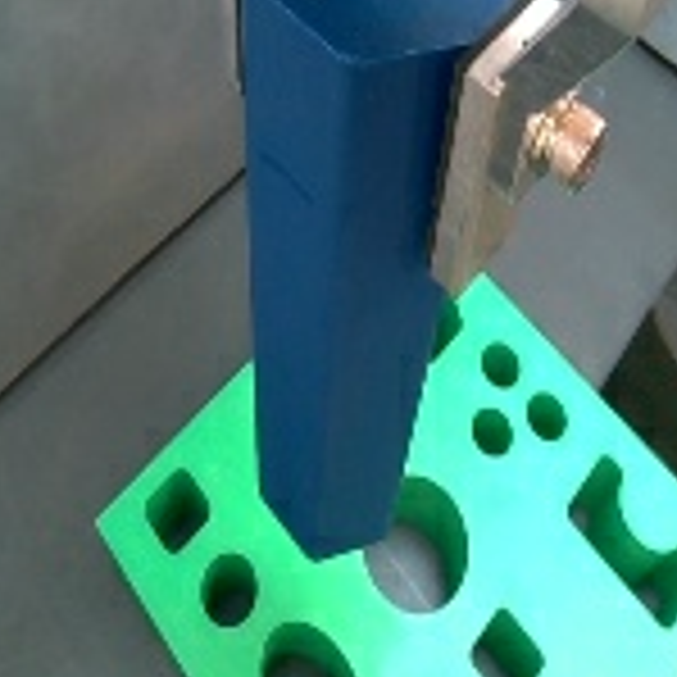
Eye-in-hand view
Which of the point at (x=270, y=6) and the green block @ (x=415, y=633) is at the front, depth-wise?
the point at (x=270, y=6)
The point at (x=270, y=6) from the green block @ (x=415, y=633), distance (centimetres)?
26.4 cm
Distance of the point at (x=383, y=352) relative to the point at (x=202, y=329) (centimetres)?
29.1 cm
Does the point at (x=606, y=492) lie beyond 30 cm of the camera? Write 1 for yes and 0 for no.
1
Depth to the point at (x=347, y=43), please. Report lengths in centimetres.
11.9 cm
